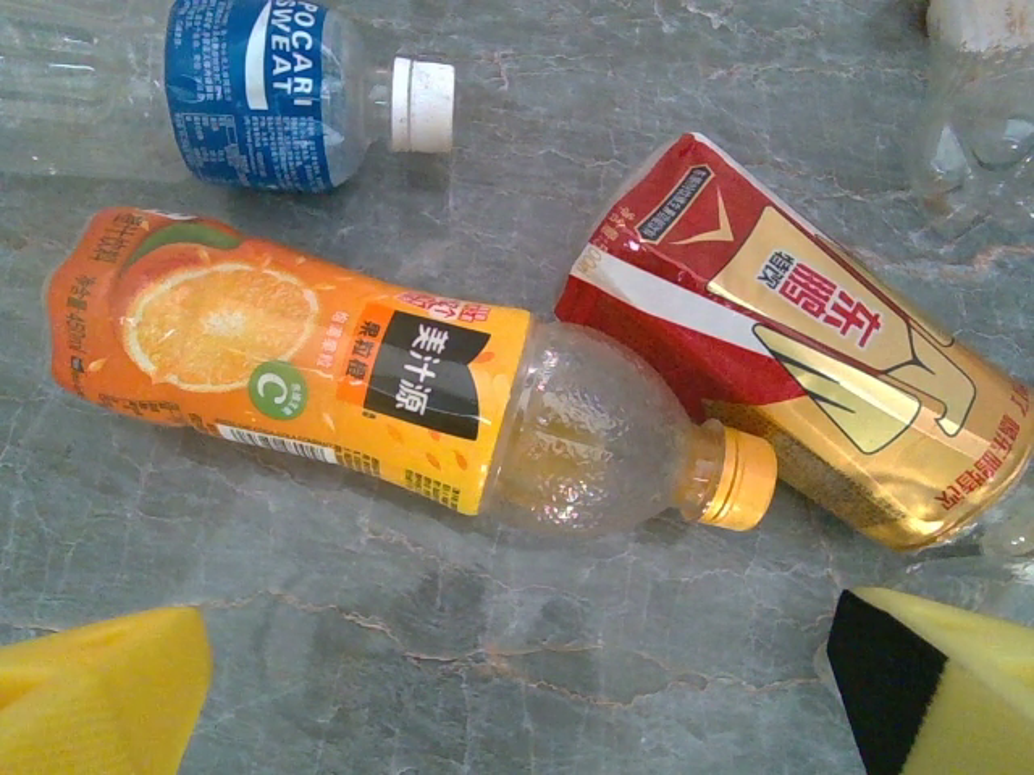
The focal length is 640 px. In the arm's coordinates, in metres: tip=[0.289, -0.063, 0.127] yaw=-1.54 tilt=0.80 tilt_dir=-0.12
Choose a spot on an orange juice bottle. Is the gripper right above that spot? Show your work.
Orange juice bottle: at (479, 407)
Spot straight below the gripper: (465, 618)
Error right in the image ≈ -0.001 m
Error up in the image ≈ 0.052 m
Image right, in the arm's axes = (cos(yaw), sin(yaw)) = (cos(-1.54), sin(-1.54)) = (0.031, -1.000)
Image up, in the arm's axes = (-sin(yaw), cos(yaw)) = (1.000, 0.031)
Move = error right · image right + error up · image up = -0.001 · (0.031, -1.000) + 0.052 · (1.000, 0.031) = (0.052, 0.003) m
New position = tip + move = (0.289, -0.063) + (0.052, 0.003) = (0.341, -0.060) m
Distance to move = √(0.052² + 0.003²) = 0.052 m
Lined up (within 0.02 m)? 0.052 ≥ 0.02, so no
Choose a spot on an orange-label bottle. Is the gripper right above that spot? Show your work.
Orange-label bottle: at (202, 326)
Spot straight below the gripper: (465, 618)
Error right in the image ≈ -0.074 m
Error up in the image ≈ 0.072 m
Image right, in the arm's axes = (cos(yaw), sin(yaw)) = (cos(-1.54), sin(-1.54)) = (0.031, -1.000)
Image up, in the arm's axes = (-sin(yaw), cos(yaw)) = (1.000, 0.031)
Move = error right · image right + error up · image up = -0.074 · (0.031, -1.000) + 0.072 · (1.000, 0.031) = (0.070, 0.076) m
New position = tip + move = (0.289, -0.063) + (0.070, 0.076) = (0.359, 0.013) m
Distance to move = √(0.070² + 0.076²) = 0.103 m
Lined up (within 0.02 m)? 0.103 ≥ 0.02, so no
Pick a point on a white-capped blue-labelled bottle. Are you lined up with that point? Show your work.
White-capped blue-labelled bottle: at (235, 92)
Spot straight below the gripper: (465, 618)
Error right in the image ≈ -0.078 m
Error up in the image ≈ 0.154 m
Image right, in the arm's axes = (cos(yaw), sin(yaw)) = (cos(-1.54), sin(-1.54)) = (0.031, -1.000)
Image up, in the arm's axes = (-sin(yaw), cos(yaw)) = (1.000, 0.031)
Move = error right · image right + error up · image up = -0.078 · (0.031, -1.000) + 0.154 · (1.000, 0.031) = (0.152, 0.083) m
New position = tip + move = (0.289, -0.063) + (0.152, 0.083) = (0.441, 0.020) m
Distance to move = √(0.152² + 0.083²) = 0.173 m
Lined up (within 0.02 m)? 0.173 ≥ 0.02, so no
